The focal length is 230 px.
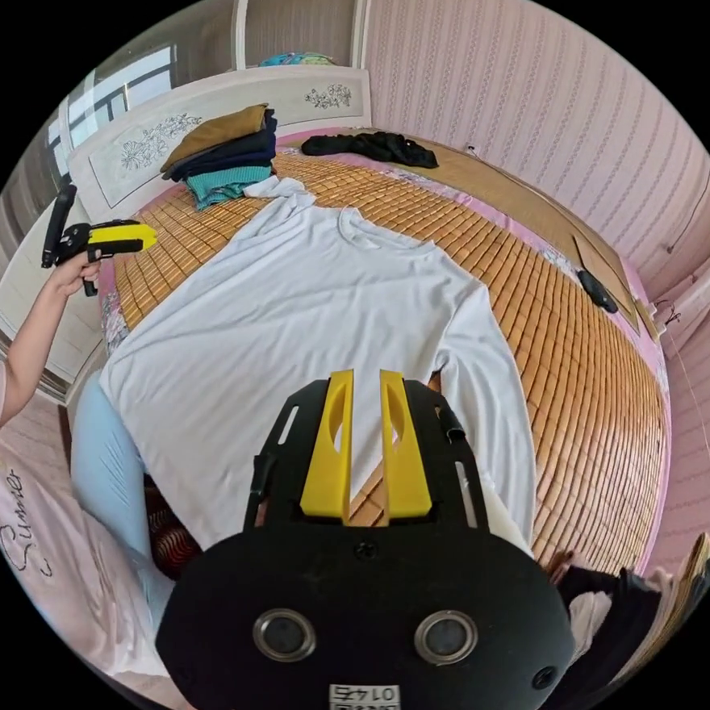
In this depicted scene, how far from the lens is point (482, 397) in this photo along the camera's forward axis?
0.287 metres

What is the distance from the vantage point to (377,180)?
0.661 meters

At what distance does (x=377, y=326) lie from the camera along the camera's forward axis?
350 mm

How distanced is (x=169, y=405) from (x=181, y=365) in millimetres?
68

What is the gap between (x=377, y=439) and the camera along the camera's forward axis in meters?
0.266

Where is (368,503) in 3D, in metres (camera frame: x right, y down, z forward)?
(0.014, 0.176, 0.235)

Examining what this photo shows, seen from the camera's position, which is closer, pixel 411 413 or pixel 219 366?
pixel 411 413

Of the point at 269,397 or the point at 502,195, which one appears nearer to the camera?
the point at 269,397

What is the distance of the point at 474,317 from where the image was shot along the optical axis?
362 millimetres

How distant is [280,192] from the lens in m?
0.552

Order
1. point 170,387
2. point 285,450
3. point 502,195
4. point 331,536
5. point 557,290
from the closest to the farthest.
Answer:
point 331,536 < point 285,450 < point 170,387 < point 557,290 < point 502,195

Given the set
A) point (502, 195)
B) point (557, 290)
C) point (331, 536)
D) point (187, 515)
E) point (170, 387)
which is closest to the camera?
point (331, 536)

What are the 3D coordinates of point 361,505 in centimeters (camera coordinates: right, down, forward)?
(0.6, 17.8, 23.3)

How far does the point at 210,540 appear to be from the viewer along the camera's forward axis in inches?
7.78

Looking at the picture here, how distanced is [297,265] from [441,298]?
10.86 inches

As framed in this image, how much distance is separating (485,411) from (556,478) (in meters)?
0.186

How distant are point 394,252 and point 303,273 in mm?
190

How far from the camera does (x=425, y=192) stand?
63.6 centimetres

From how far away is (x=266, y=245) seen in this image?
444mm

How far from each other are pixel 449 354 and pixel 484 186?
99.3 cm

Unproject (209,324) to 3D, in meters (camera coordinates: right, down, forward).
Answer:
(-0.252, -0.056, 0.348)

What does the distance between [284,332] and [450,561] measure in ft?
1.128

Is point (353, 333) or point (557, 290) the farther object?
point (557, 290)
